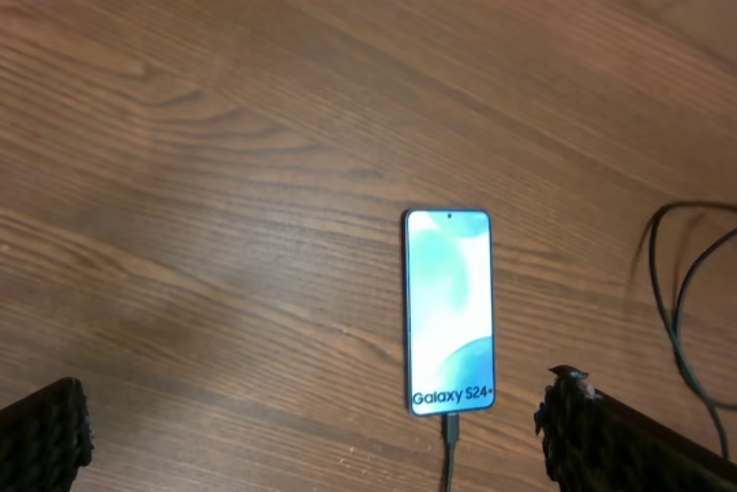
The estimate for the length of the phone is 16 centimeters.
